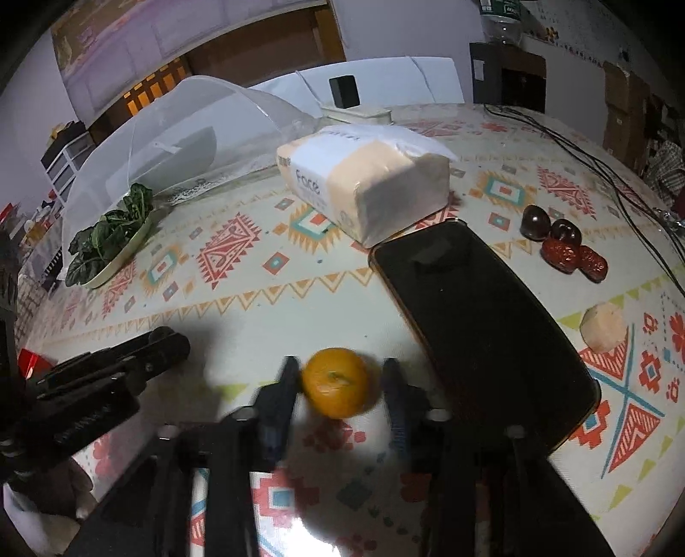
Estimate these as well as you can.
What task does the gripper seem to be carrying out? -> It seems to be grasping a small citrus fruit on the table.
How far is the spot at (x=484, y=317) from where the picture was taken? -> Roughly 123 mm.
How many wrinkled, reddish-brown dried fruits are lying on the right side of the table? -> Two
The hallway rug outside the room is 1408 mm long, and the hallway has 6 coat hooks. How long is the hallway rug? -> The hallway rug is 1408 mm long.
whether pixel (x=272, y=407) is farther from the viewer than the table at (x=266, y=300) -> No
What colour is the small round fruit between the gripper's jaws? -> Orange
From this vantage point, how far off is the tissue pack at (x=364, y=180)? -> Somewhere near 149 mm.
